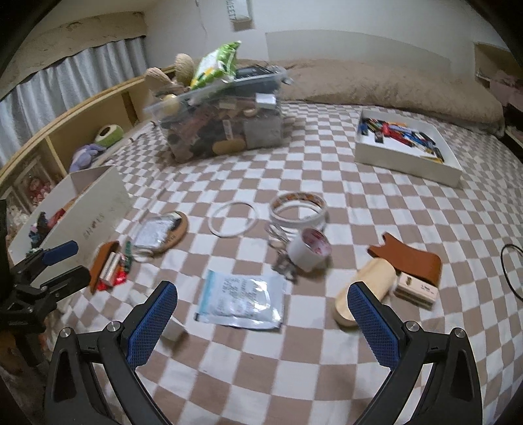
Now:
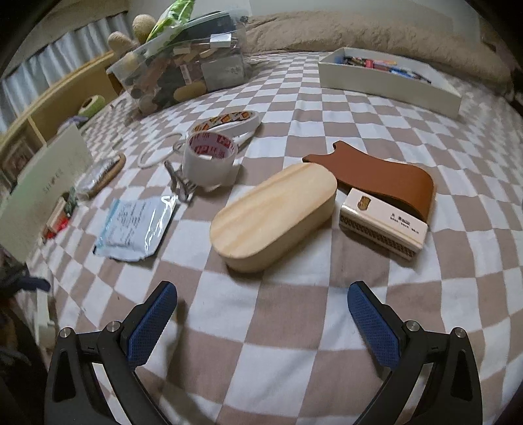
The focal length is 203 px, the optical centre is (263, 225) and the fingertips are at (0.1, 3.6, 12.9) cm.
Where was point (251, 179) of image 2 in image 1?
[337, 263]
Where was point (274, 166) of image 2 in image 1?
[348, 253]
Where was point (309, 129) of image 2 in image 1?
[361, 217]
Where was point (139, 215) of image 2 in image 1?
[253, 291]
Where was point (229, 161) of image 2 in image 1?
[325, 253]
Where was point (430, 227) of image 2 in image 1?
[438, 288]
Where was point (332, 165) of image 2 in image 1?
[387, 255]
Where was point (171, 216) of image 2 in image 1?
[283, 291]
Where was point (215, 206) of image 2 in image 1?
[318, 284]
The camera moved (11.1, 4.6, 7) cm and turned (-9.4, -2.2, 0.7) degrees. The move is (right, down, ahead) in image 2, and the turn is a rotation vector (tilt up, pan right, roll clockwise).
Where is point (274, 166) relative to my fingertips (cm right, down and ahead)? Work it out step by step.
Match in image 1: (348, 253)
Lens distortion: too large to triangulate
Estimated depth ≈ 17.2 cm
Right of the camera = (x − centre x) × depth / focal length = (274 − 263) × 17.2 / 203 = 0.9 cm
Down from the camera = (y − centre y) × depth / focal length = (166 − 225) × 17.2 / 203 = -5.0 cm
Offset = (right, down, depth) − fingertips = (0.9, -5.0, 17.2) − (0.1, 3.6, 12.9) = (0.8, -8.6, 4.3) cm
Between the fingers? no
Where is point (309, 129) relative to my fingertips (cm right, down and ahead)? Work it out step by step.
Match in image 1: (361, 217)
Lens distortion: too large to triangulate
Estimated depth ≈ 20.3 cm
Right of the camera ≈ 5.1 cm
Down from the camera ≈ -10.6 cm
Offset = (right, down, depth) − fingertips = (5.1, -10.6, 20.3) − (0.1, 3.6, 12.9) = (5.0, -14.2, 7.4) cm
Between the fingers? no
